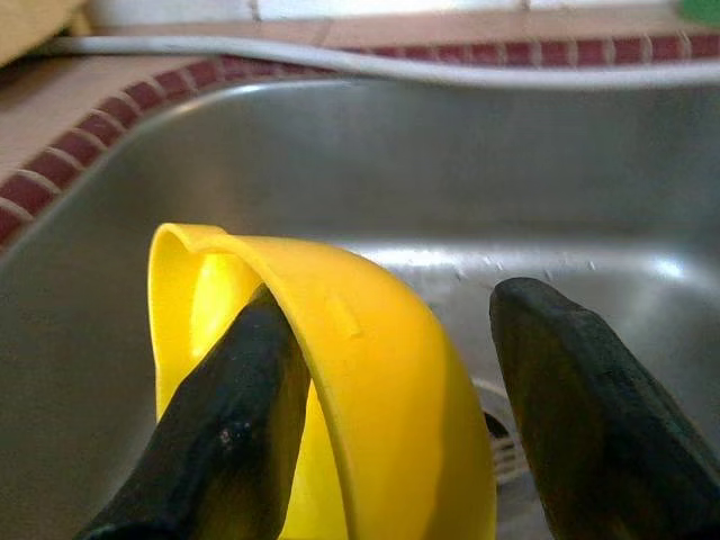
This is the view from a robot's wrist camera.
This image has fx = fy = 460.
Q1. How far is the point at x=503, y=260 from where the picture was taken? Tell me briefly.
A1. 33.3 centimetres.

Q2. What's the z-distance of the point at x=674, y=20 from the camera? Tell me briefly.
A2. Roughly 27.0 centimetres from the viewpoint.

Q3. How far apart, point to point, are the point at x=503, y=260 and the point at x=126, y=122? Tell me briefly.
A3. About 26.1 centimetres, straight-line.

Q4. Which one is less deep in the scene, the point at x=20, y=200 or the bowl at x=371, y=371? Tell me briefly.
A4. The bowl at x=371, y=371.

